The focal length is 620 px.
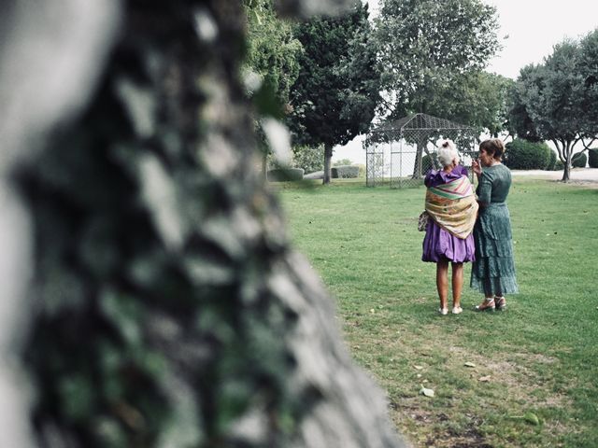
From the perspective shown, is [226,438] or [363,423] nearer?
[226,438]

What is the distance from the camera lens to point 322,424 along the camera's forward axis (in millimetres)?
817

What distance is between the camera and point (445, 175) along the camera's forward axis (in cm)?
702

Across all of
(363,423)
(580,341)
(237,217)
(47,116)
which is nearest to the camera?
(47,116)

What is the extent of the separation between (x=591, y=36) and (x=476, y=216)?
26.4 metres

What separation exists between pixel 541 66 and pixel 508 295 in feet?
105

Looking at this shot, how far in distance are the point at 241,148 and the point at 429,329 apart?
632 cm

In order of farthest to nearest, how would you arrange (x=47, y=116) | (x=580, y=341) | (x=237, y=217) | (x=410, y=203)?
(x=410, y=203)
(x=580, y=341)
(x=237, y=217)
(x=47, y=116)

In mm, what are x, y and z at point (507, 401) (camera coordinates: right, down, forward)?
(1672, 1425, 4973)

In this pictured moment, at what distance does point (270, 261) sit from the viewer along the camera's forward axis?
2.60ft

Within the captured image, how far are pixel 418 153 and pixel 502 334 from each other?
28931mm

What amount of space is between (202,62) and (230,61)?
69 mm

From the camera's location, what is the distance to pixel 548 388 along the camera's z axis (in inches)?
205

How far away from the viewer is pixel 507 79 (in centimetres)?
4147

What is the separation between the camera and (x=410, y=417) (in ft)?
15.4

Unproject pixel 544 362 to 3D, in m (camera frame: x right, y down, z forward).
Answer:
(2.30, 1.30, 5.82)

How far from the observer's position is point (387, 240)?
13.4m

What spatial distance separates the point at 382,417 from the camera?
1024 mm

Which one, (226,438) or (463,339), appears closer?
(226,438)

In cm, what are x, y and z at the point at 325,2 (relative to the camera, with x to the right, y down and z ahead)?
(4, -32, 89)

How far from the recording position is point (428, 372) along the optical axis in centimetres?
561

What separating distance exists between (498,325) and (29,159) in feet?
22.6
